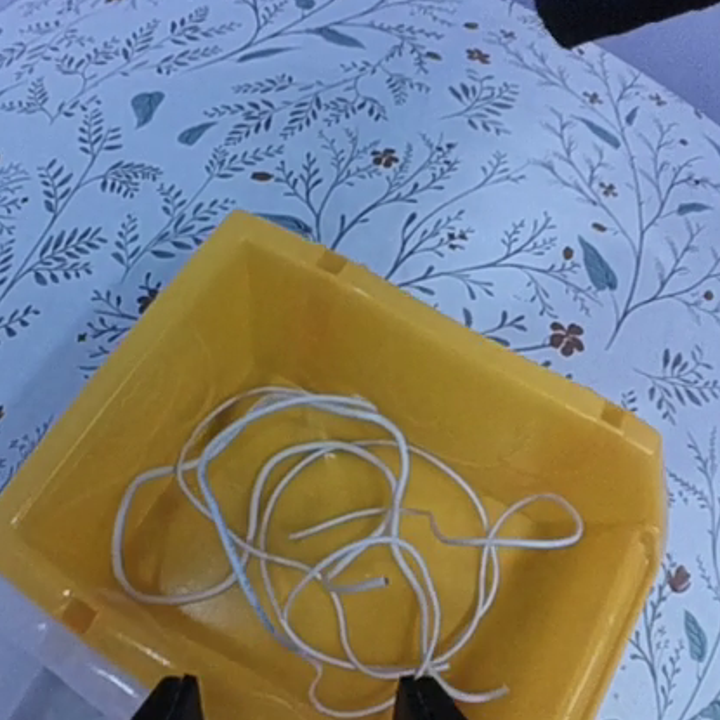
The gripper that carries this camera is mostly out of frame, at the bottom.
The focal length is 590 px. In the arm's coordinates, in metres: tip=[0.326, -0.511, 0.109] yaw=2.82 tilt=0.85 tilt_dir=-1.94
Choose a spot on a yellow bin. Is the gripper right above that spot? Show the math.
Yellow bin: pixel (264, 307)
Spot straight below the gripper: (284, 673)
Error right in the image ~ -0.009 m
Error up in the image ~ 0.108 m
Image right, in the arm's axes = (cos(yaw), sin(yaw)) = (cos(2.82), sin(2.82)) = (-0.949, 0.316)
Image up, in the arm's axes = (-sin(yaw), cos(yaw)) = (-0.316, -0.949)
Move = error right * image right + error up * image up = -0.009 * (-0.949, 0.316) + 0.108 * (-0.316, -0.949) = (-0.026, -0.105) m
Target = tip + move = (0.326, -0.511) + (-0.026, -0.105) = (0.300, -0.616) m
Distance to move = sqrt((-0.026)**2 + (-0.105)**2) = 0.108 m
Lined up (within 0.02 m)? 0.108 >= 0.02, so no
